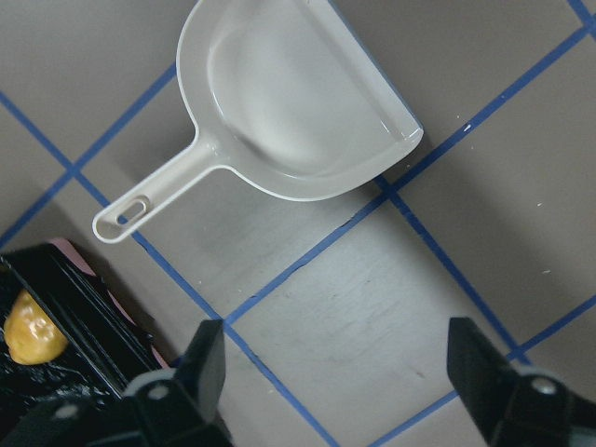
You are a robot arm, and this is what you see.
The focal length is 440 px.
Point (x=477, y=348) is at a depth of thirteen centimetres.
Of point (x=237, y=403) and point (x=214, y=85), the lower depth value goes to point (x=214, y=85).
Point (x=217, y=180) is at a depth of forty-six centimetres.
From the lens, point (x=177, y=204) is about forty-seven centimetres away.
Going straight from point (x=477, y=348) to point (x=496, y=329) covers forty centimetres.
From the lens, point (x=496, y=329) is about forty-eight centimetres away.
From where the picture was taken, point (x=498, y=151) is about forty-four centimetres away.
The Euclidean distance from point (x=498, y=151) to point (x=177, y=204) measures thirty-four centimetres.
